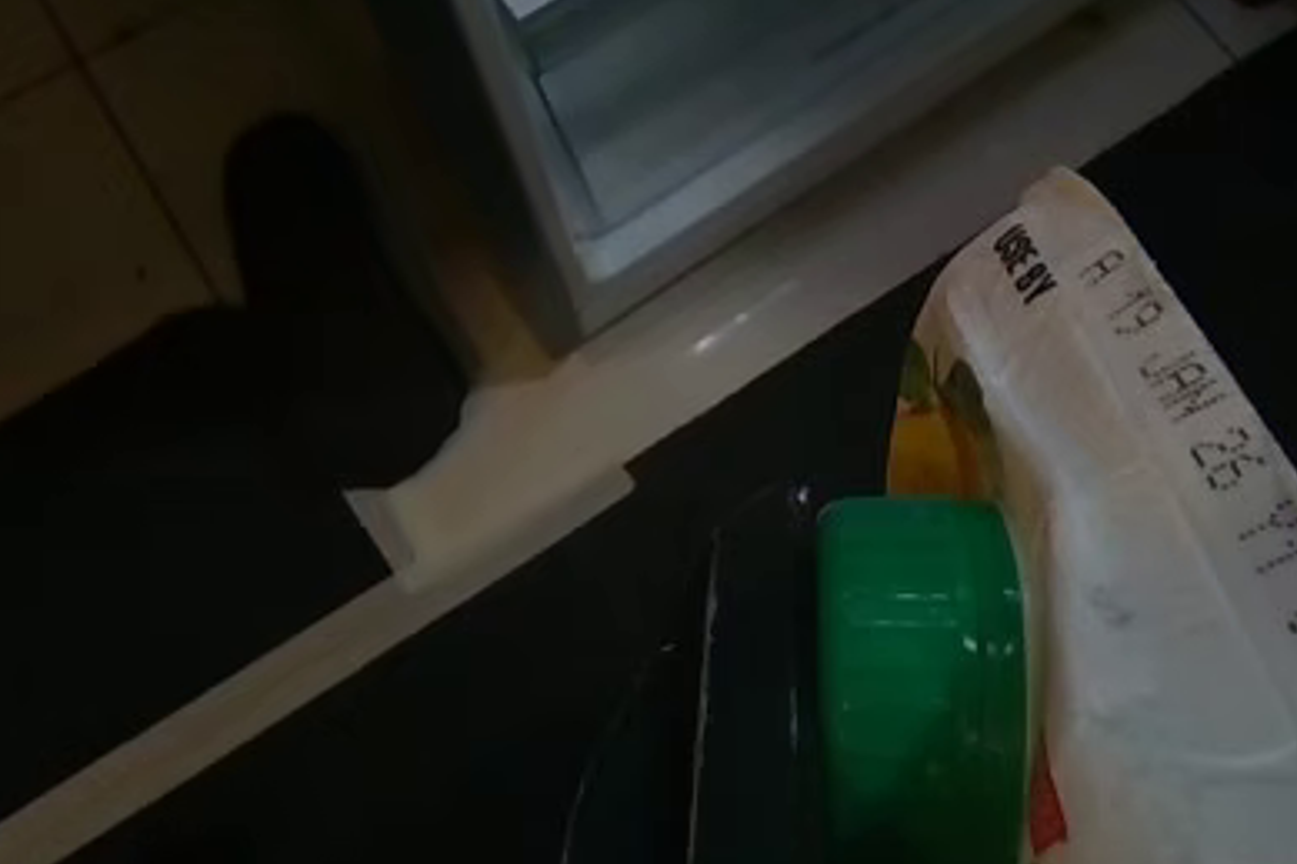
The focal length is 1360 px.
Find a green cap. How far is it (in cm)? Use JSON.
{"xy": [918, 578], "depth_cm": 8.4}
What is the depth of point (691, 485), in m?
0.712
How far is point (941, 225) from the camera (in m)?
0.776
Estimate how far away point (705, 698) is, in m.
0.076
